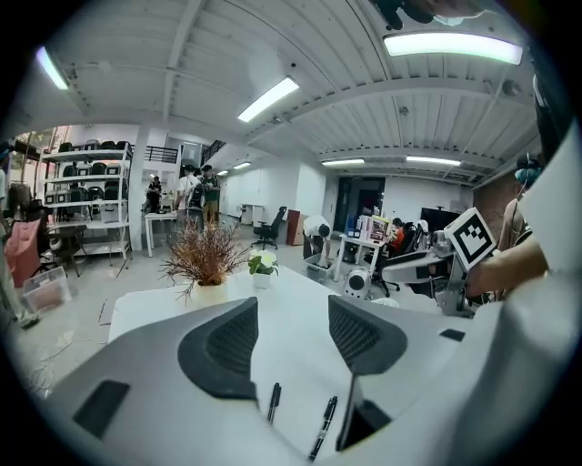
The camera is separated from pixel (343, 158) by 329 cm.
From the viewpoint of this photo, pixel (307, 260) is 216 cm away.
The camera sees pixel (403, 177) at a depth of 343 cm.
